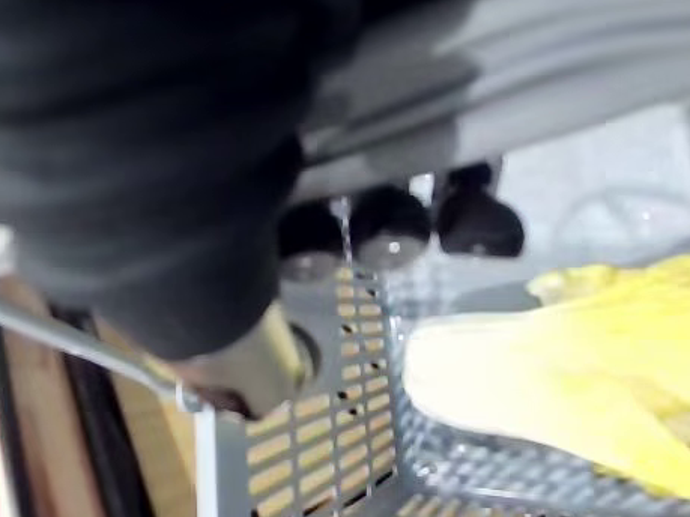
depth from camera for the spot at column 396, row 335
Measure in millimeters.
About 356 mm
Check whether the distance from the camera to the spot at column 310, row 139 exceeds 40 mm.
Yes
Find which of the spot at column 528, row 480 and the spot at column 660, row 396 lies farther from the camera.
The spot at column 528, row 480
Is the spot at column 295, row 418 or the spot at column 191, row 383 the nearer one?
The spot at column 191, row 383
I need the actual distance from the spot at column 191, row 383 to the spot at column 310, row 139, not the on-screen one. Measure in millimeters.
About 49 mm
Estimate how far from the lens the spot at column 553, row 200 is. Measure in millimeters.
About 315 mm
